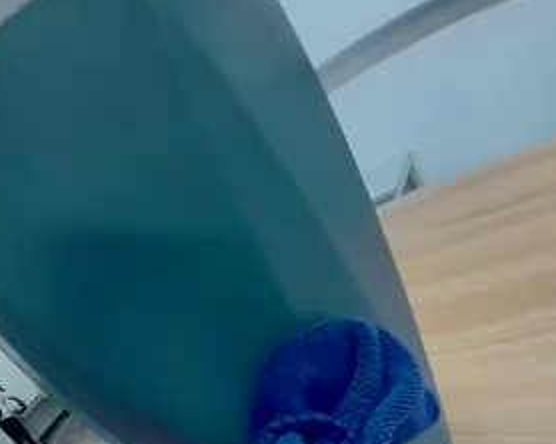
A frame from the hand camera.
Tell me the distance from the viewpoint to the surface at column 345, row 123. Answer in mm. The surface at column 345, row 123 sits about 2143 millimeters away.
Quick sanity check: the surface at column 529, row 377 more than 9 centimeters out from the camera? yes
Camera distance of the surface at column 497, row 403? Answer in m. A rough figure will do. Depth: 0.15 meters.
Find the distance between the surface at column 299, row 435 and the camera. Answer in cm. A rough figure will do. It's roughly 7 centimeters from the lens.
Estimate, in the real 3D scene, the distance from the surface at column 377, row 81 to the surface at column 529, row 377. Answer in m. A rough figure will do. About 2.13 meters apart.
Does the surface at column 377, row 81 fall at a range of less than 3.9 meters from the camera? yes
